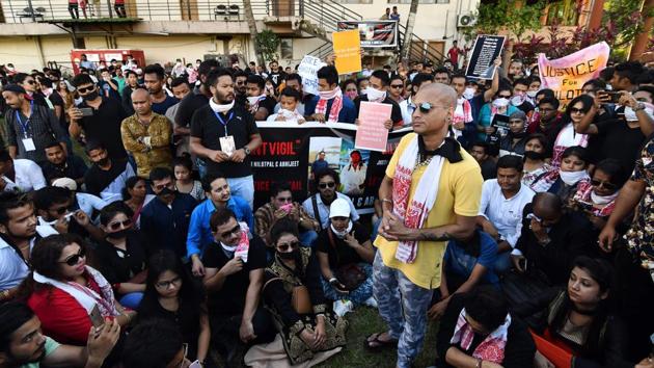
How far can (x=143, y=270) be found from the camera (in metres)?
3.67

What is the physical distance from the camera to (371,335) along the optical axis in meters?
3.67

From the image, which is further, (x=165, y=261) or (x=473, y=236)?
(x=473, y=236)

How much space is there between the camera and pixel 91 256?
11.3ft

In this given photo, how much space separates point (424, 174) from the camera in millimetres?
2512

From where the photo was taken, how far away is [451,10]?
21.1 metres

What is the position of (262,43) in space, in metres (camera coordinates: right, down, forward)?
(-3.36, -7.28, 20.25)

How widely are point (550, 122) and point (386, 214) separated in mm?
4149

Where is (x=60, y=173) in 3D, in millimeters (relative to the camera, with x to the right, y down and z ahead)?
(-3380, -138, 4965)

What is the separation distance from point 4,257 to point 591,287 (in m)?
4.04

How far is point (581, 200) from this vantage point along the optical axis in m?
3.68

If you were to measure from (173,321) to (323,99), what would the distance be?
3707mm

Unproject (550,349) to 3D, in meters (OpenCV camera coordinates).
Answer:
(1.55, 1.15, 2.71)

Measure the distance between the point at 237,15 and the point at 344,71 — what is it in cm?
1776

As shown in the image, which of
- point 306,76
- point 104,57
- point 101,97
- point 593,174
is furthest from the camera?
point 104,57

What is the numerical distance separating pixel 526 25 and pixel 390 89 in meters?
14.8

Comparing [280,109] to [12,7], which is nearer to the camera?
[280,109]

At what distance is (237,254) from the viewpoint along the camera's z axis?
11.1ft

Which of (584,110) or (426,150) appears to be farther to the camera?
(584,110)

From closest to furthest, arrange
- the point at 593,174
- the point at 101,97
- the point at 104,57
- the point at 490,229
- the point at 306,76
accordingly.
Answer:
1. the point at 593,174
2. the point at 490,229
3. the point at 101,97
4. the point at 306,76
5. the point at 104,57

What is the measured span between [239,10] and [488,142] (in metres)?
20.2

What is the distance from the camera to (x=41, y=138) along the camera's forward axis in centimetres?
548

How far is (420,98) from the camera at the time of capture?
7.95 feet
